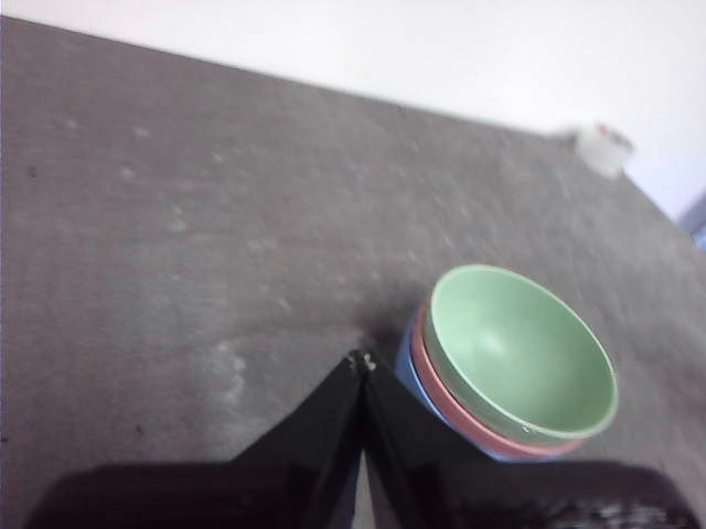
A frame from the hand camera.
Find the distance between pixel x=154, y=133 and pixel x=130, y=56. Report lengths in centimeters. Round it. Best guess: 16 centimetres.
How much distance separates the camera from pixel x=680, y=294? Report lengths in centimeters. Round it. About 78 centimetres from the camera.
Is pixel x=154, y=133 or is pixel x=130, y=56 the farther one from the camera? That's pixel x=130, y=56.
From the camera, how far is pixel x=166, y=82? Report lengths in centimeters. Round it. I'd estimate 62 centimetres.
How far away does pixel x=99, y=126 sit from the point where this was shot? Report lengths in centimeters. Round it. Around 51 centimetres.
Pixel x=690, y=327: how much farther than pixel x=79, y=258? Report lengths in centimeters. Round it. Pixel x=690, y=327 is 32 centimetres farther back.
